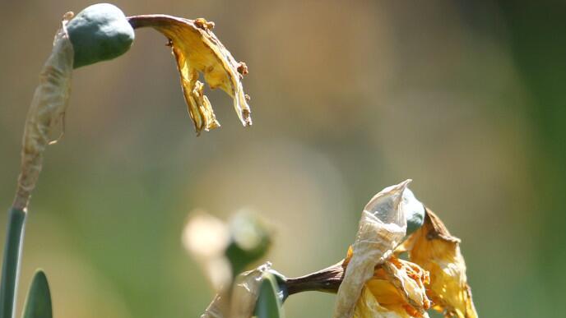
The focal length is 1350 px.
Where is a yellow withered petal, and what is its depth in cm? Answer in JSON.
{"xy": [445, 275], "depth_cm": 30.7}
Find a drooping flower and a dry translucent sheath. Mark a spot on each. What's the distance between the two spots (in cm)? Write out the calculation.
Drooping flower: at (406, 294), depth ≈ 28.0 cm
Dry translucent sheath: at (46, 114), depth ≈ 27.5 cm
Gap across the image ≈ 8.2 cm
Depth gap = 28.0 - 27.5 = 0.5 cm
Straight-line distance = √(gap across the image² + depth gap²) = √(8.2² + 0.5²) = 8.2 cm
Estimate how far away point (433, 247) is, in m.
0.309
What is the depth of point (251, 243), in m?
0.278
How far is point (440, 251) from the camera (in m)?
0.309
